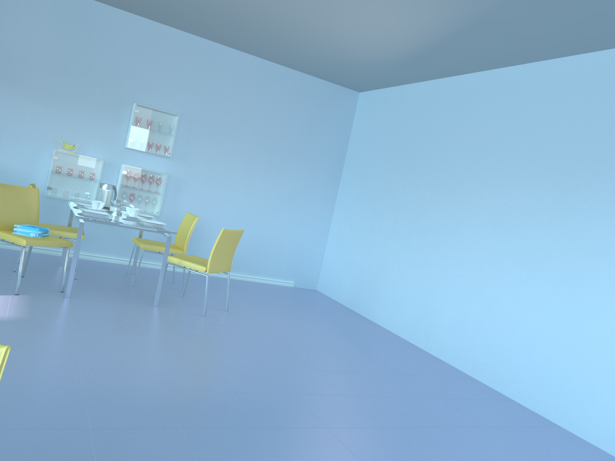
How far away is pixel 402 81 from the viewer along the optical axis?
18.5 ft

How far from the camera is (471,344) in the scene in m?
4.12

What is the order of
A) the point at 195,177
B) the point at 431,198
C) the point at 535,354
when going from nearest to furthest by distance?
the point at 535,354 → the point at 431,198 → the point at 195,177

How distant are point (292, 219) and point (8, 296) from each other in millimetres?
3414

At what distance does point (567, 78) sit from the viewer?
3.90 meters

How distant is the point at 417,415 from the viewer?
2959 millimetres

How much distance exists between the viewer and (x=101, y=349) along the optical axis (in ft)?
9.55

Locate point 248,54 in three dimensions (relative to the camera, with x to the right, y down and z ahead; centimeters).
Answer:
(-65, -193, 586)

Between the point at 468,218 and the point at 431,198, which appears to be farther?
the point at 431,198

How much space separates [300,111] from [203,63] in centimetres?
124

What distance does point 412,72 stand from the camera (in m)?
5.22

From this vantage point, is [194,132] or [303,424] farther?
[194,132]

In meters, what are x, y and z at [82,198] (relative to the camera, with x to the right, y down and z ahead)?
(-2.18, -0.31, 5.17)

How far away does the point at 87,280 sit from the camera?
14.7ft

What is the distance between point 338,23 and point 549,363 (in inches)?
118

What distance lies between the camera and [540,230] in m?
3.71

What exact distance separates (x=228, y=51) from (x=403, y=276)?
3.04 meters

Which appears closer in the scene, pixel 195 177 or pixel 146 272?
pixel 146 272

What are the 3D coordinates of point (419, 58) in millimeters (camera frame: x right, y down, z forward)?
(999, -1534, 4749)

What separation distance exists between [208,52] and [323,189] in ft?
6.73

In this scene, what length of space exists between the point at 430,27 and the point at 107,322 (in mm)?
3101

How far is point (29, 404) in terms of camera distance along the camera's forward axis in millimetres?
2120

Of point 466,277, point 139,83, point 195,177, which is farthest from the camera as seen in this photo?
point 195,177
